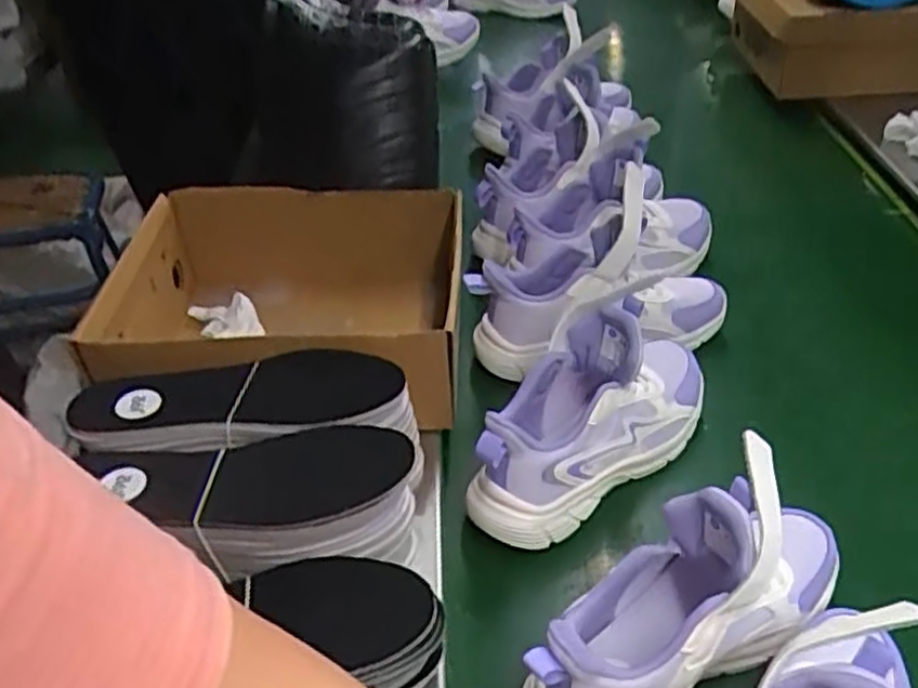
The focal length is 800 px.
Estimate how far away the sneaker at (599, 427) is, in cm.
59.5
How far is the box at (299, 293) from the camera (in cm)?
66.3
